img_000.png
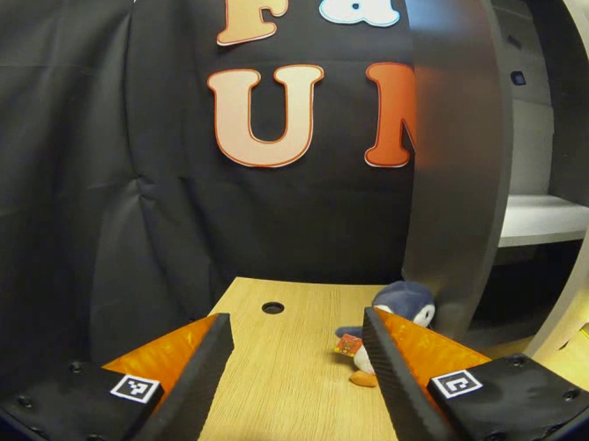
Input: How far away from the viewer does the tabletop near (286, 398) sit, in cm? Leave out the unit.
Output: 39.4
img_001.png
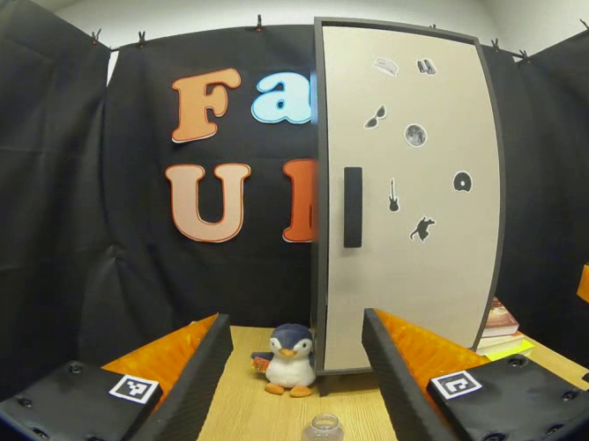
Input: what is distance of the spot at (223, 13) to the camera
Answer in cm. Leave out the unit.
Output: 96.7
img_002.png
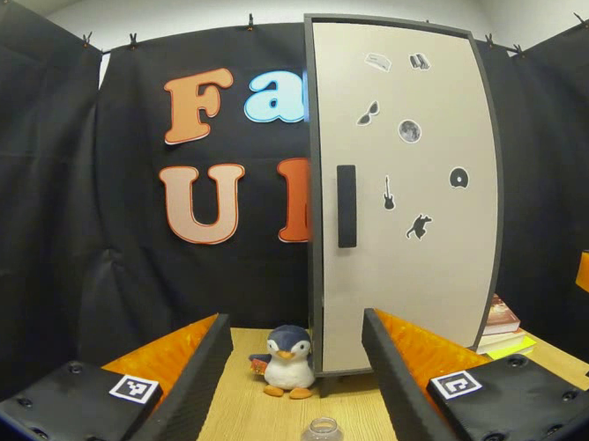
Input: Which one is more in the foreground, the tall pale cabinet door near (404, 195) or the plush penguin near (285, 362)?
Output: tall pale cabinet door
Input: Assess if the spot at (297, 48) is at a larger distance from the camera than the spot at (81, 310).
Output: yes
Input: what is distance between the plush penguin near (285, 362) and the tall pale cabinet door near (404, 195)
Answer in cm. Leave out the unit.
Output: 48.4
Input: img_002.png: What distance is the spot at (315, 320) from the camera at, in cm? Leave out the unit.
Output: 49.3
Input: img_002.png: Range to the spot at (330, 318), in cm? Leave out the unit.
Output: 48.9
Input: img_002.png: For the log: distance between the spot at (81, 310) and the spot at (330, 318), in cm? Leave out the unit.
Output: 89.9
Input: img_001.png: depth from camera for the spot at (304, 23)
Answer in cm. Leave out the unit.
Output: 99.0
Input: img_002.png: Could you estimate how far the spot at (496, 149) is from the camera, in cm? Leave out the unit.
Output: 43.2
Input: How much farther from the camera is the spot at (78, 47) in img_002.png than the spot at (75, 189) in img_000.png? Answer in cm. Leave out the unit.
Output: 13.9
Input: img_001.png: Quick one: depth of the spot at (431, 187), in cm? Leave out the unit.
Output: 45.7
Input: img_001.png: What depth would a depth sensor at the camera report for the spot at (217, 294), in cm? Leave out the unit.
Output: 101.9
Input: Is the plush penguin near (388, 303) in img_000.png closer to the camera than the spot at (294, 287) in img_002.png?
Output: yes
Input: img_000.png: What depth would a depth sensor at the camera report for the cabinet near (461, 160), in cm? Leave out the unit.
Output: 32.7
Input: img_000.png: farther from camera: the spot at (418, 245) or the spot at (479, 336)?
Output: spot at (418, 245)
